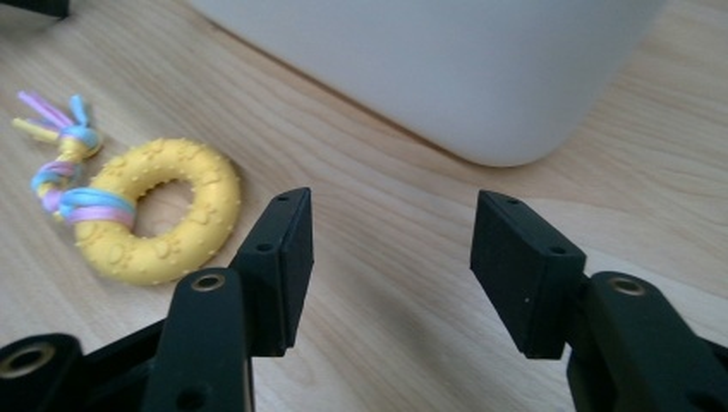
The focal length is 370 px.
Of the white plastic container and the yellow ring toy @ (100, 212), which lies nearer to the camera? The white plastic container
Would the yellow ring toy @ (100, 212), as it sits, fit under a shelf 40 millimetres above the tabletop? Yep
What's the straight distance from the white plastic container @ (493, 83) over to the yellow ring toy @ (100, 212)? Roughly 162 millimetres
